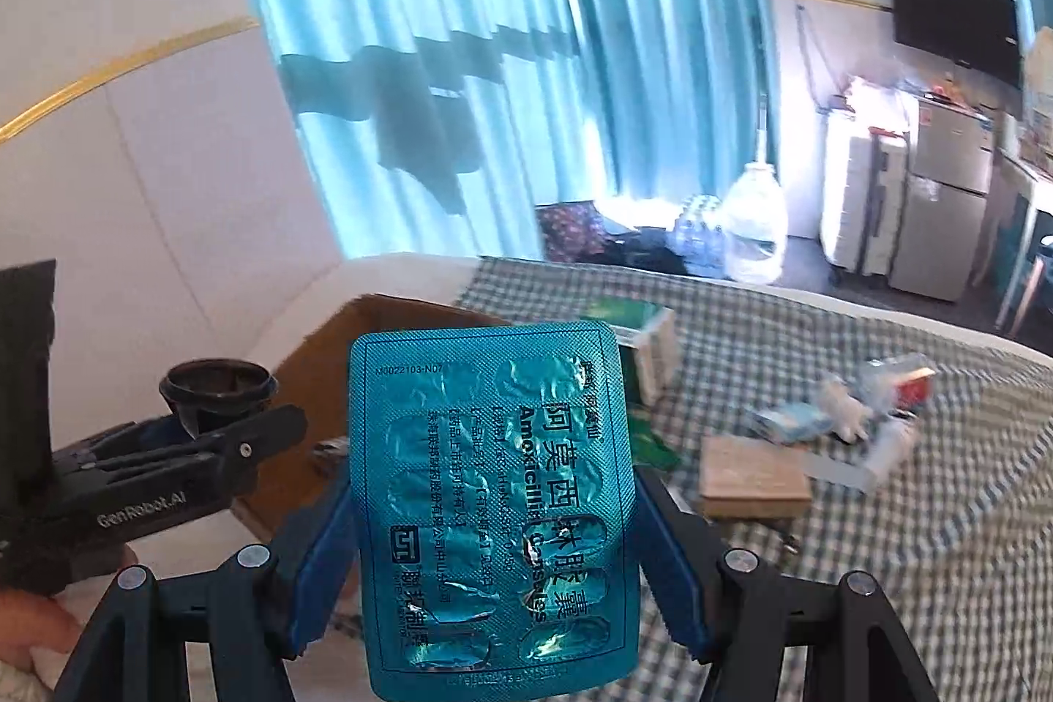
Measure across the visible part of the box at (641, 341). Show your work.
Real size ≈ 10.7 cm
Endpoints: (618, 298), (667, 386)
Size in pixels = √((667 - 618)² + (386 - 298)²) = 101 px
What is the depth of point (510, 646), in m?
0.09
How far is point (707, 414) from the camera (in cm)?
43.3
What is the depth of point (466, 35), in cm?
110.4
